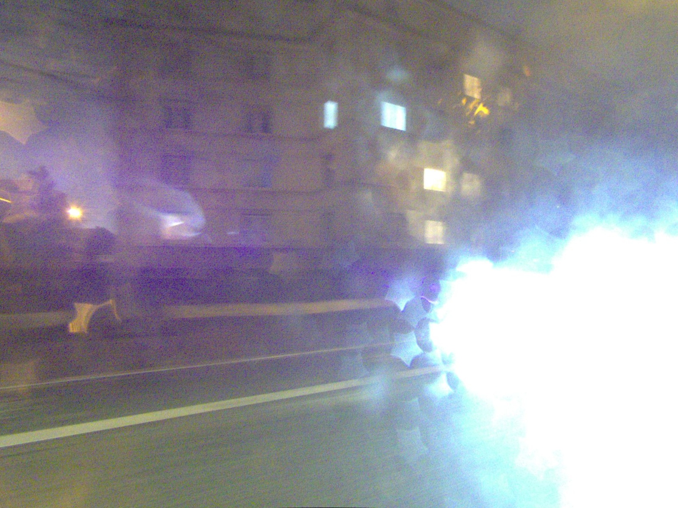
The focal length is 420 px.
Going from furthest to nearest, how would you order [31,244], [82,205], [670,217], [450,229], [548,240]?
[670,217], [548,240], [450,229], [82,205], [31,244]

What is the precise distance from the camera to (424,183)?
938 inches

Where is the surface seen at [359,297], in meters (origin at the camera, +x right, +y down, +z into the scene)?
(0.62, 1.27, 12.61)

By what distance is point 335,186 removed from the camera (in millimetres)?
21766

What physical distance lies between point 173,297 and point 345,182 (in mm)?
12709

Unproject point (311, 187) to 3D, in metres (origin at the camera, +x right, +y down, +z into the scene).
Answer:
(-1.57, -3.70, 24.06)

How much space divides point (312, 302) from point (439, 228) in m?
15.2

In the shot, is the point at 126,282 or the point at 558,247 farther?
the point at 558,247

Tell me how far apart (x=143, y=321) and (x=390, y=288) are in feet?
24.8

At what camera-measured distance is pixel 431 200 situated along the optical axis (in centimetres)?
2412

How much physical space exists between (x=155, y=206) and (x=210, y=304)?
14.7 meters

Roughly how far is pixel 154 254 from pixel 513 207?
75.0ft

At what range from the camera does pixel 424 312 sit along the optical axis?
11.7 metres

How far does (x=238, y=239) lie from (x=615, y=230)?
31.8m

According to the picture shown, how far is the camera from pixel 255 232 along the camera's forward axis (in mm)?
23789

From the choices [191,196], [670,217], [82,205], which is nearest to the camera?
[82,205]

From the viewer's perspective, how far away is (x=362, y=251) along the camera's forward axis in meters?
15.9

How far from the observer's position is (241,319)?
32.1 ft

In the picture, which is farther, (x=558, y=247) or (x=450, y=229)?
(x=558, y=247)

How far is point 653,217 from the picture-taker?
1577 inches

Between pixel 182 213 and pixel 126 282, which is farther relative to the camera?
pixel 182 213

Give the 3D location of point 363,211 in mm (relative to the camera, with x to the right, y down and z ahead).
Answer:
(1250, -2115, 21533)

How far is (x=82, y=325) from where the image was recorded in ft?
26.1
